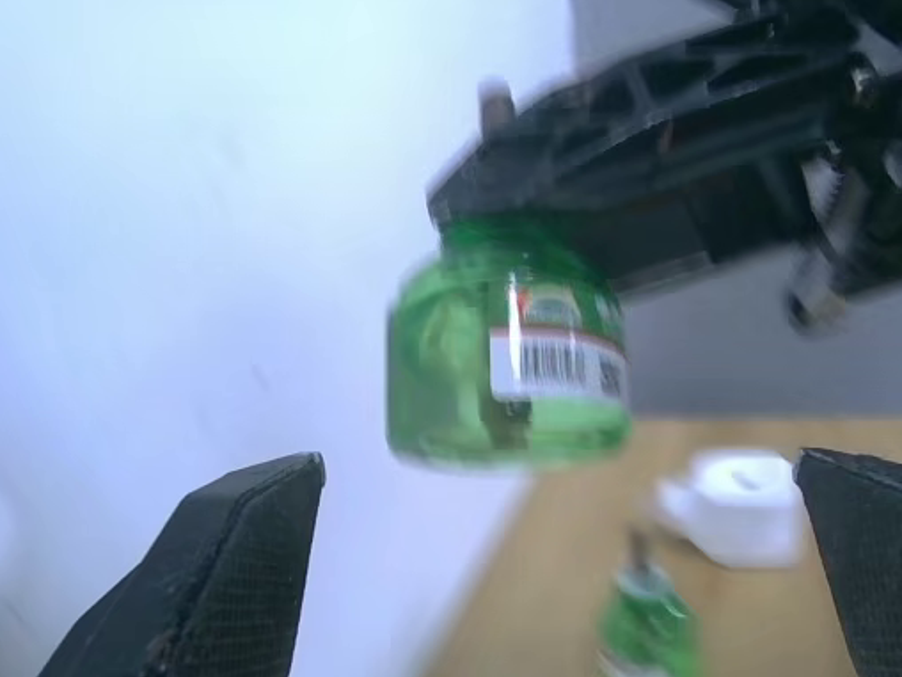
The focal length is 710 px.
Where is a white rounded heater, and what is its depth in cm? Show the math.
Pixel: (732, 507)
Edges: (728, 448), (728, 567)
Size in pixels = 567 − 448 = 119 px
True size ≈ 6.7 cm
Depth = focal length × true size ÷ size in pixels = 710 × 6.7 ÷ 119 = 40.0 cm
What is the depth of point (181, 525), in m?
0.073
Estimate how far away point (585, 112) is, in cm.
11.0
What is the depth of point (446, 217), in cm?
11.9
